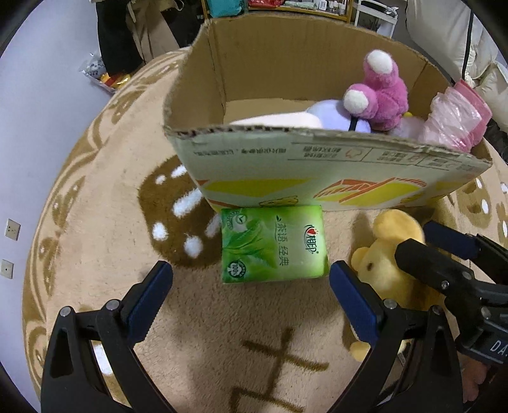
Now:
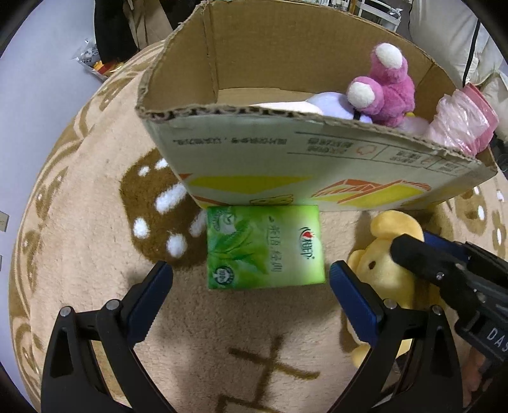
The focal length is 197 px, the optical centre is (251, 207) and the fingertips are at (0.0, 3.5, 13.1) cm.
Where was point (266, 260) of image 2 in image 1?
[274, 255]
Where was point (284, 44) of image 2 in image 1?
[284, 56]
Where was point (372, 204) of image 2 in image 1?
[372, 202]
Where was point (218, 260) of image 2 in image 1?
[232, 255]
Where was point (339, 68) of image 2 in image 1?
[336, 75]
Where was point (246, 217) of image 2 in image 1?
[256, 217]
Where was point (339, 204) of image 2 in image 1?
[341, 203]
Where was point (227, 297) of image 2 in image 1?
[241, 292]
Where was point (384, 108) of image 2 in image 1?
[379, 112]
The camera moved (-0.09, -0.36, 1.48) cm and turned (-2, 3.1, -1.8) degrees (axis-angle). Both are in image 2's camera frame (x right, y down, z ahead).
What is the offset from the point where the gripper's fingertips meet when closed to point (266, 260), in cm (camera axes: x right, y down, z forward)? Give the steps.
In image 1: (274, 255)
Lens distortion: small
Corrected for the turn = (274, 255) rotated by (2, -3.1, 1.8) degrees = (262, 248)
Shift in y = 248 - 260 = -12 px
Pixels from centre = 248 - 207 = 41 px
Depth = (focal length * move down - pixels from centre * move ahead) / shift = (197 * (-0.36) - 41 * 1.48) / (-12) = (-70.92 - 60.68) / (-12) = -131.6 / (-12) = 11.0 cm
Right of the camera = (x - centre x) * depth / focal length = (266 - 251) * 11.0 / 197 = 0.8 cm
Down from the camera = (y - centre y) * depth / focal length = (260 - 207) * 11.0 / 197 = 3.0 cm
From the fingertips = (right, down, depth) - fingertips = (0.8, 3.0, 11.0) - (0.0, 3.5, 13.1) = (0.8, -0.5, -2.1) cm
Between the fingers? yes
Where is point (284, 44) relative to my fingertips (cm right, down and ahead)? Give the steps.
In image 1: (284, 56)
Lens distortion: too large to triangulate
Depth ≈ 12.8 cm
Right of the camera ≈ 3.0 cm
Down from the camera ≈ -14.6 cm
From the fingertips = (right, down, depth) - fingertips = (3.0, -14.6, 12.8) - (0.0, 3.5, 13.1) = (3.0, -18.1, -0.3) cm
Between the fingers? no
